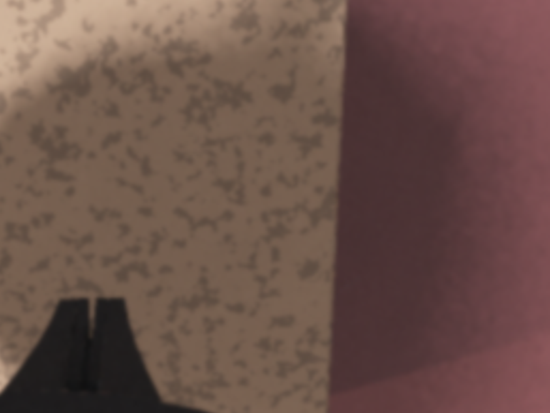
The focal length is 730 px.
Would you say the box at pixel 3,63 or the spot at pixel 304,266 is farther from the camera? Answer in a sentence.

The spot at pixel 304,266 is further away.

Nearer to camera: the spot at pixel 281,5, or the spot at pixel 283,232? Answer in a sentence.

I'd say the spot at pixel 281,5.

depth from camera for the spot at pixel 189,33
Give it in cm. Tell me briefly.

Close to 12.8cm.

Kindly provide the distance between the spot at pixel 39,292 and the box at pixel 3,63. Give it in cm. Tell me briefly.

Roughly 5.1cm.

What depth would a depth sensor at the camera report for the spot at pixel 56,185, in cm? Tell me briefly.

Estimated at 13.9cm.

